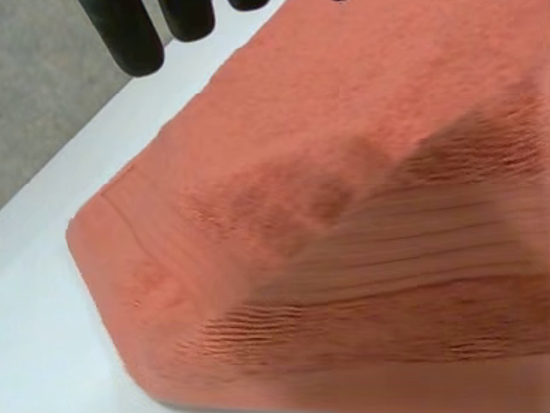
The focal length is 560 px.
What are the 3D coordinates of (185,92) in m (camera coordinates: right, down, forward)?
(-0.080, -0.103, 0.508)

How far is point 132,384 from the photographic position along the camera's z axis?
28.7 cm

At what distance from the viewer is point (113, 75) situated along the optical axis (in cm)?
64.0

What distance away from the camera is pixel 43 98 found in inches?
24.16

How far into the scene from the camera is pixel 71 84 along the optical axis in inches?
24.52

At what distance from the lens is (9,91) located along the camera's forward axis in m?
0.595

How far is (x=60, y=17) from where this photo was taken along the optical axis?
1.957 feet

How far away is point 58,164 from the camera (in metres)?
0.606

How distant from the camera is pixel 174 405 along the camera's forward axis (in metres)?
0.258

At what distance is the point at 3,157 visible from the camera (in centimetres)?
61.5
